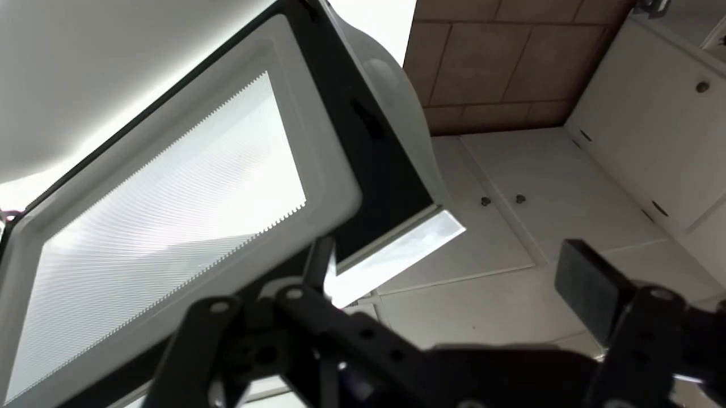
What is the distance between the camera and the spot at (70, 136)?
0.42m
quick check: the spot at (489, 55) or the spot at (406, 370) closer to cam?
the spot at (406, 370)
Estimate the camera's range to the spot at (492, 42).
1.46m
